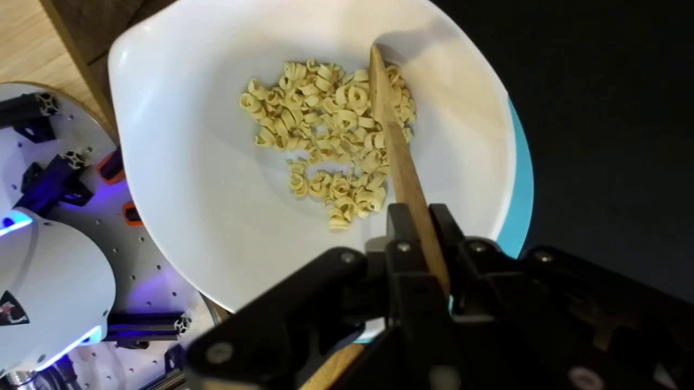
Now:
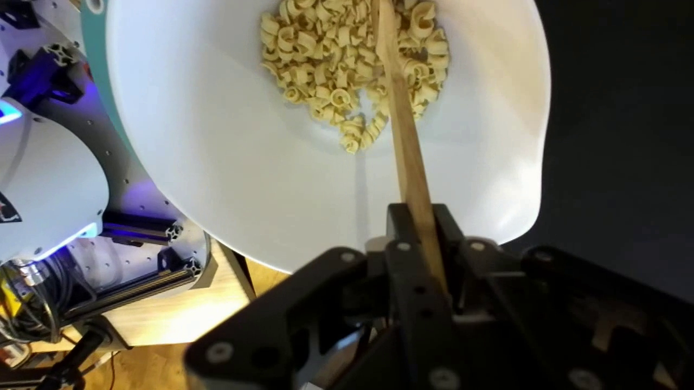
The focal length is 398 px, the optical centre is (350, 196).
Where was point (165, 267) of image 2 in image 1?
[173, 367]
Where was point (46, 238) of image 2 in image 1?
[51, 342]
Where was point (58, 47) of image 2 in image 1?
[73, 154]
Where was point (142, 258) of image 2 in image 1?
[147, 363]
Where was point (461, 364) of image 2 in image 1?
on the gripper
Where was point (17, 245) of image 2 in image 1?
[19, 352]
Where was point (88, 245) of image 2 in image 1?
[89, 357]
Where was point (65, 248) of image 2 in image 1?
[67, 358]
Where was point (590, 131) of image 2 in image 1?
[572, 159]
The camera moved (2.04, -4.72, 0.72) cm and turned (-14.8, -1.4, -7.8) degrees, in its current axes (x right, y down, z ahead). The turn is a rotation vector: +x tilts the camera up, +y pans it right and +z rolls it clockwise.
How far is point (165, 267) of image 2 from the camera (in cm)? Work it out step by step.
In image 1: (173, 367)
Lens distortion: small
Corrected for the turn = (173, 367) rotated by (14.8, 1.4, 7.8) degrees = (182, 232)
Disparity in y = 232 - 267 = -35 px
Pixels from centre = 232 - 196 = 36 px
Depth = (focal length * move down - pixels from centre * move ahead) / disparity = (398 * (-4.72) - 36 * 0.72) / (-35) = (-1878.56 - 25.92) / (-35) = -1904.48 / (-35) = 54.4 cm
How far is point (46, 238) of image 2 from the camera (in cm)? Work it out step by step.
In image 1: (51, 342)
Lens distortion: small
Corrected for the turn = (51, 342) rotated by (14.8, 1.4, 7.8) degrees = (70, 194)
Disparity in y = 194 - 238 = -44 px
Pixels from centre = 194 - 196 = -2 px
Depth = (focal length * move down - pixels from centre * move ahead) / disparity = (398 * (-4.72) - (-2) * 0.72) / (-44) = (-1878.56 - (-1.44)) / (-44) = -1877.12 / (-44) = 42.7 cm
